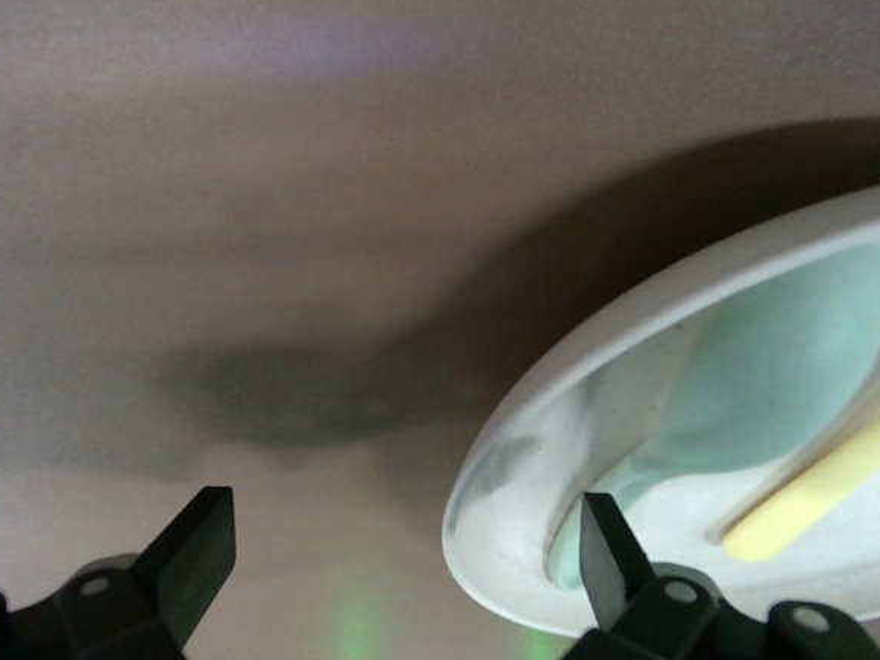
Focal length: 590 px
[request] If the robot grabbed at the view's centre and missed the plate at <587, 402>, on which side of the plate at <587, 402> did that attempt land, right or left?
[reply] left
[request] Does dragging the plate at <587, 402> leftward take it away from the middle of the image?
[reply] no
